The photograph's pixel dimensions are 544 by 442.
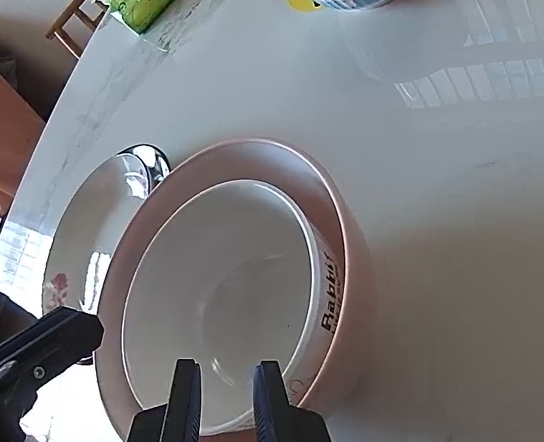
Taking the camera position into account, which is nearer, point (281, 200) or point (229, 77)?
point (281, 200)

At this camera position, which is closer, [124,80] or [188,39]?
[188,39]

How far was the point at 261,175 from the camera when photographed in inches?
7.87

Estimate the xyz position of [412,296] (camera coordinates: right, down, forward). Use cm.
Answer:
(6.9, 3.5, 20.5)

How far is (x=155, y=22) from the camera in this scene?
57.3cm

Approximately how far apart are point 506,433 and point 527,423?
0.01 metres

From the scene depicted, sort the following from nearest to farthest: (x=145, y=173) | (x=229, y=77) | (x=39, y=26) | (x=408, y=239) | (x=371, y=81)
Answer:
(x=408, y=239) → (x=371, y=81) → (x=145, y=173) → (x=229, y=77) → (x=39, y=26)

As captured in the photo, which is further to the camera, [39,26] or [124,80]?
[39,26]

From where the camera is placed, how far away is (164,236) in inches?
8.49

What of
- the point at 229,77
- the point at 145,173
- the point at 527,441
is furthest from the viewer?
the point at 229,77

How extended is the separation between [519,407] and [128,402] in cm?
17.5

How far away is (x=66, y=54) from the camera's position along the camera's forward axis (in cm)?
201.9

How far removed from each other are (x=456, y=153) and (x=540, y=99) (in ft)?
0.19

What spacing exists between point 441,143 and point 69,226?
33.4cm

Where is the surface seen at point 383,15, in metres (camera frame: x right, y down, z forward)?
(0.084, -0.151, 0.293)

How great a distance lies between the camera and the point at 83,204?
39.2 centimetres

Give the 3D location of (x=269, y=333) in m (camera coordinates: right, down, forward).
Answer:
(-0.001, 0.056, 0.218)

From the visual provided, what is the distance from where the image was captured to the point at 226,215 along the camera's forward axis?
0.689 feet

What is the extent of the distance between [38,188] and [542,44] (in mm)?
652

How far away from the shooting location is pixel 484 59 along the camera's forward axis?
0.23 metres

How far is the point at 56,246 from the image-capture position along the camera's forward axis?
392 mm

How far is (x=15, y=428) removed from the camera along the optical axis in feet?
0.38

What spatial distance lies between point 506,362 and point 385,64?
0.648ft
